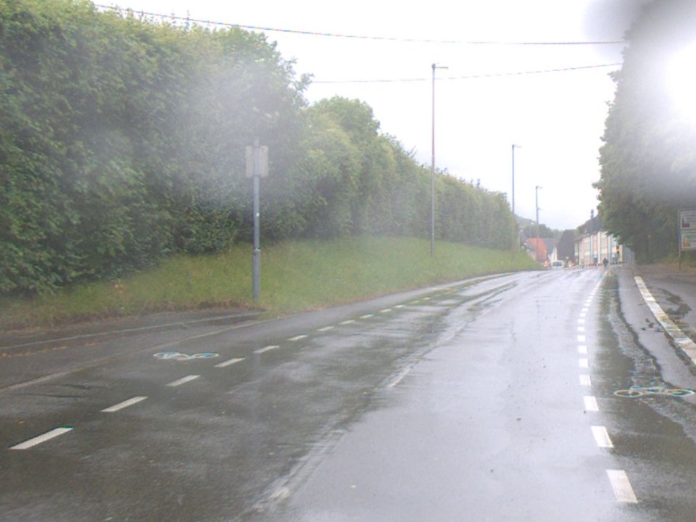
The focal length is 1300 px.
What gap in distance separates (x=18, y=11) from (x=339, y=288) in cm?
1443

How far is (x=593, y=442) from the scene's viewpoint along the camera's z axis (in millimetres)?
9172

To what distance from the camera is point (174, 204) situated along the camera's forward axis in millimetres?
25246

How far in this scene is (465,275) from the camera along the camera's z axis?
51.6 meters

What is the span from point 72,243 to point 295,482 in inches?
536

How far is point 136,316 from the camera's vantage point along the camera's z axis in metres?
21.9

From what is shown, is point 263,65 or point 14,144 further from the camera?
point 263,65

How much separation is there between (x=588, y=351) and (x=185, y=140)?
10.4 meters

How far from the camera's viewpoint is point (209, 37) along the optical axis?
81.4 ft

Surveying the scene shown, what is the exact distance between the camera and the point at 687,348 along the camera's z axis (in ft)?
57.7

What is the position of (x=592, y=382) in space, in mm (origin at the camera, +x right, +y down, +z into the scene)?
(2576, 1223, 13519)

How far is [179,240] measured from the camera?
26.8 meters

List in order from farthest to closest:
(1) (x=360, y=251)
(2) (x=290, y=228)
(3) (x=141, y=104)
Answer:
(1) (x=360, y=251)
(2) (x=290, y=228)
(3) (x=141, y=104)

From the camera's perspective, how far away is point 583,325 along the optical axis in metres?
22.1

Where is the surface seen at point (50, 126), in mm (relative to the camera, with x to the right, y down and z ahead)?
(-4418, -1934, 20067)

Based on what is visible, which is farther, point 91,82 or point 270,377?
point 270,377

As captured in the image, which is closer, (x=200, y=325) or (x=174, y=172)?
(x=200, y=325)

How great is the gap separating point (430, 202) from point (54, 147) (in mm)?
43374

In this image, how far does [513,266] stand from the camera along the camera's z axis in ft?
244

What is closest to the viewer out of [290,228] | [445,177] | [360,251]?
[290,228]

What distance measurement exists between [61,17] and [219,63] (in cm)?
934

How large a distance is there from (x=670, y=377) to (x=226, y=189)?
53.6ft

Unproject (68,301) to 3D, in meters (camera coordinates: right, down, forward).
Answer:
(-4.25, 0.59, 20.56)
